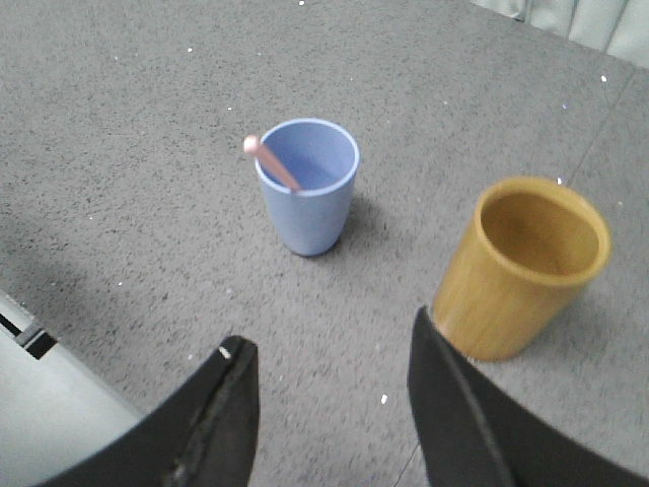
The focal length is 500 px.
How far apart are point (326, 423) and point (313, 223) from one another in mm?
148

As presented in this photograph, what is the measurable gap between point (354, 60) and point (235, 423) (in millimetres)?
580

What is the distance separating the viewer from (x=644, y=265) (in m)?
0.448

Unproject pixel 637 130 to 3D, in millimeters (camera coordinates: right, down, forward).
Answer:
(345, -111, 550)

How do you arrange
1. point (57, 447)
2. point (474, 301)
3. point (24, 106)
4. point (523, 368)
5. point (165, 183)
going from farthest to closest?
point (57, 447) → point (24, 106) → point (165, 183) → point (523, 368) → point (474, 301)

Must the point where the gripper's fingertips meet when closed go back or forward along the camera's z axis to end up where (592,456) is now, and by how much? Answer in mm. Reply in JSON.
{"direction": "back", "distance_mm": 50}

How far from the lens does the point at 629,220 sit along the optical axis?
0.477 meters

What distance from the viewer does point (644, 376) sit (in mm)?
388

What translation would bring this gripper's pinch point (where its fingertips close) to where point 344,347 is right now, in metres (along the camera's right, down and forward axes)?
(0.015, 0.060, 0.283)

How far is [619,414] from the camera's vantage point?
371 millimetres

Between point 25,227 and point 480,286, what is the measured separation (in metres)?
0.401

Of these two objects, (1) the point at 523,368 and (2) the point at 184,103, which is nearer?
(1) the point at 523,368

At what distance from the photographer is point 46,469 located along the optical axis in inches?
45.39

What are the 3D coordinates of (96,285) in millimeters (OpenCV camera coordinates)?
(-192, 46, 429)

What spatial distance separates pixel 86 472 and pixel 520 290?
28.0cm

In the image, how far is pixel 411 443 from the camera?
358 millimetres

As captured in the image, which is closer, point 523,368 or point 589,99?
point 523,368

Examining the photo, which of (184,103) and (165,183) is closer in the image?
(165,183)

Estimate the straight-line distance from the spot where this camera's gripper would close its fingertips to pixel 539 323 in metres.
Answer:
0.267

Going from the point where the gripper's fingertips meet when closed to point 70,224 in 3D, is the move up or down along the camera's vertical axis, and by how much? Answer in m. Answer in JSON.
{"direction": "up", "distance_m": 0.038}

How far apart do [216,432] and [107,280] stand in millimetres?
389

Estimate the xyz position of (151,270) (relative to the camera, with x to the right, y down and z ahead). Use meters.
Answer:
(-0.148, 0.034, 0.438)

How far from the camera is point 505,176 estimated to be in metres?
0.508

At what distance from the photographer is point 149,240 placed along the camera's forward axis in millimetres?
456

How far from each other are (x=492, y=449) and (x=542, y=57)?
0.657 m

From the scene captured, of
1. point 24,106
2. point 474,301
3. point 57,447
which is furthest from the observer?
point 57,447

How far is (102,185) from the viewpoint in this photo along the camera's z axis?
49.4 cm
